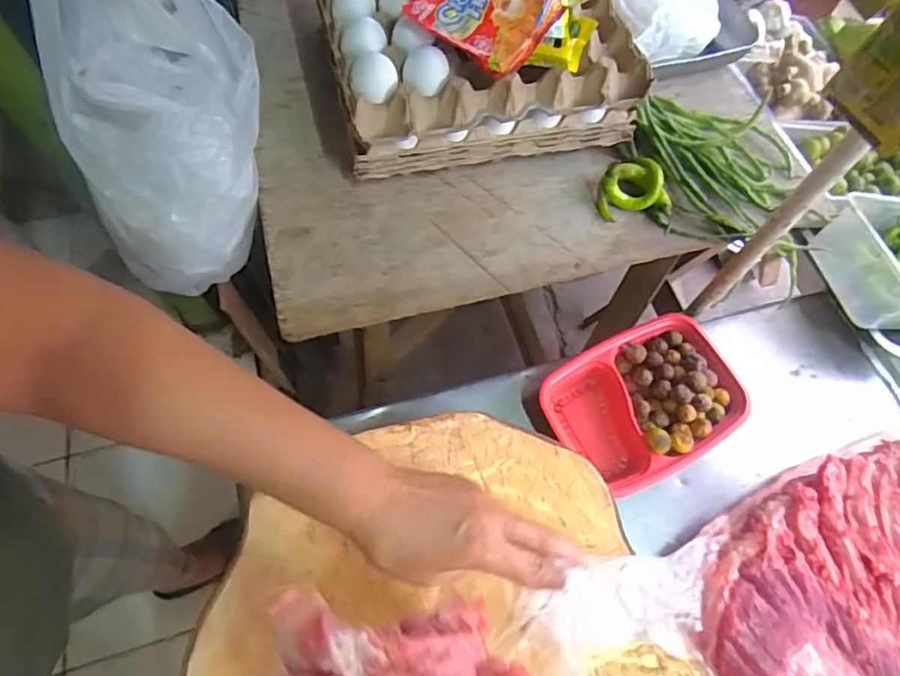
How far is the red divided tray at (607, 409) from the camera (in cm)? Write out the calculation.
Endpoints: (563, 446), (713, 345)
Physical span ≈ 20.1 cm
Span in pixels = sqrt((713 - 563)^2 + (446 - 345)^2) = 181 px
Focal length ≈ 580 px
Distance from the camera = focal length * physical span / span in pixels = 580 * 20.1 / 181 = 64.4 cm
